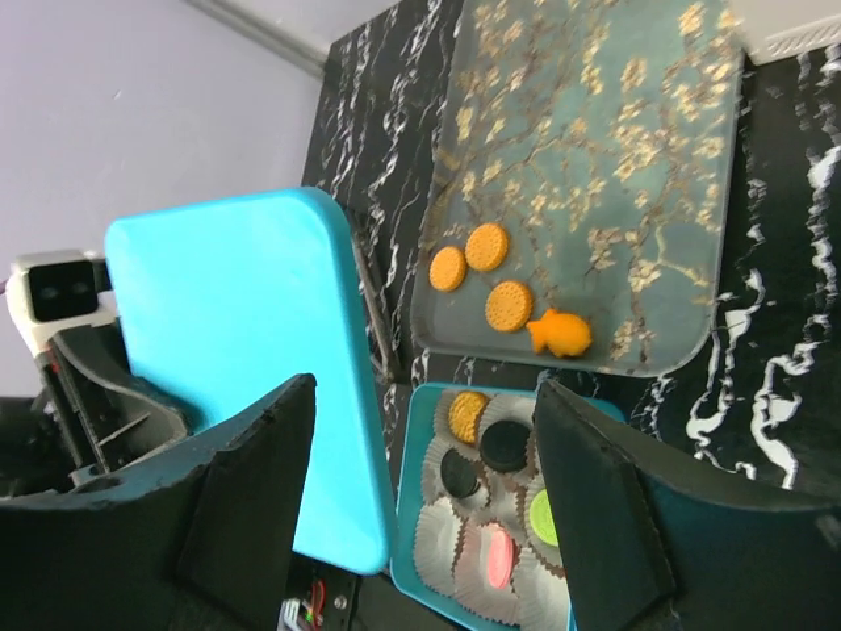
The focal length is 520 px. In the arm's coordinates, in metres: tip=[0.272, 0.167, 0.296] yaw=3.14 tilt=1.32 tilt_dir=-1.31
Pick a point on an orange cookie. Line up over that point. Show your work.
Orange cookie: pixel (509, 303)
Where the gripper would land: (740, 447)
Gap right in the picture ≈ -0.158 m
Gap up in the picture ≈ 0.140 m
Picture right, in the arm's axes = (cos(yaw), sin(yaw)) = (cos(3.14), sin(3.14)) = (-1.000, 0.002)
Picture up, in the arm's axes = (-sin(yaw), cos(yaw)) = (-0.002, -1.000)
Move = gap right × picture right + gap up × picture up = -0.158 × (-1.000, 0.002) + 0.140 × (-0.002, -1.000) = (0.158, -0.140) m
Target = tip + move = (0.272, 0.167) + (0.158, -0.140) = (0.430, 0.027) m
Distance to move = √(0.158² + (-0.140)²) = 0.211 m
Already lined up (within 0.02 m)? 0.211 ≥ 0.02, so no
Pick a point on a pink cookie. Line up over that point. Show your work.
Pink cookie: pixel (501, 552)
Where the gripper would land: (740, 447)
Gap right in the picture ≈ -0.183 m
Gap up in the picture ≈ -0.070 m
Picture right, in the arm's axes = (cos(yaw), sin(yaw)) = (cos(3.14), sin(3.14)) = (-1.000, 0.002)
Picture up, in the arm's axes = (-sin(yaw), cos(yaw)) = (-0.002, -1.000)
Move = gap right × picture right + gap up × picture up = -0.183 × (-1.000, 0.002) + (-0.070) × (-0.002, -1.000) = (0.183, 0.070) m
Target = tip + move = (0.272, 0.167) + (0.183, 0.070) = (0.455, 0.237) m
Distance to move = √(0.183² + 0.070²) = 0.196 m
Already lined up (within 0.02 m)? 0.196 ≥ 0.02, so no
